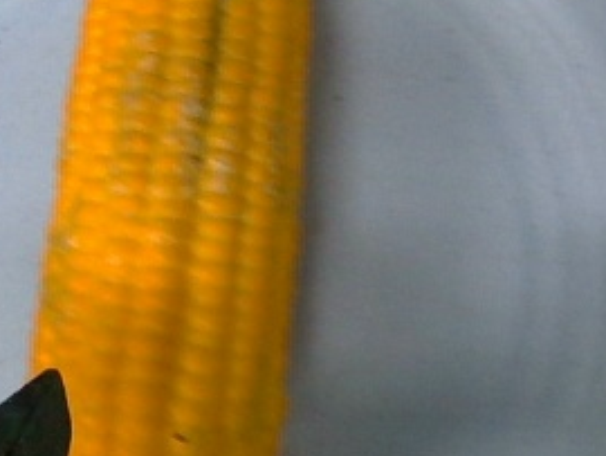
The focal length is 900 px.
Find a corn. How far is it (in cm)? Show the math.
Pixel: (171, 250)
Endpoints: (61, 147), (302, 167)
Size in pixels = sqrt((302 - 61)^2 + (167 - 147)^2) = 242 px
Real size ≈ 4.5 cm
Distance from the camera = focal length * real size / size in pixels = 900 * 4.5 / 242 = 16.7 cm
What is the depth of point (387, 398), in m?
0.194
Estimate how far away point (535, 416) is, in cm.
19.0
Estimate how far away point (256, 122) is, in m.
0.166
